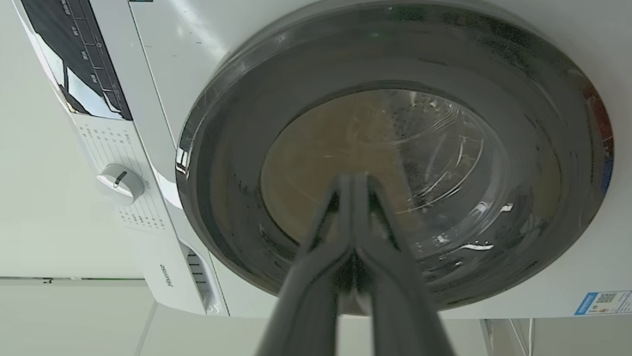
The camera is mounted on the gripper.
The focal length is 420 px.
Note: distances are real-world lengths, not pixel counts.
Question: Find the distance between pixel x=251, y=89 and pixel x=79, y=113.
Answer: 9.2 in

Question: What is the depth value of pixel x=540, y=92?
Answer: 14.8 in

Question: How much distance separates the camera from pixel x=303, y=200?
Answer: 22.2 in

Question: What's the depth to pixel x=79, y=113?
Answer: 19.5 in

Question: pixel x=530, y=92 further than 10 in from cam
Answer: Yes

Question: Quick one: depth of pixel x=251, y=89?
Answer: 15.3 in

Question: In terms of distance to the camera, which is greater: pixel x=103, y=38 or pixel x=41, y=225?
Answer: Pixel x=41, y=225

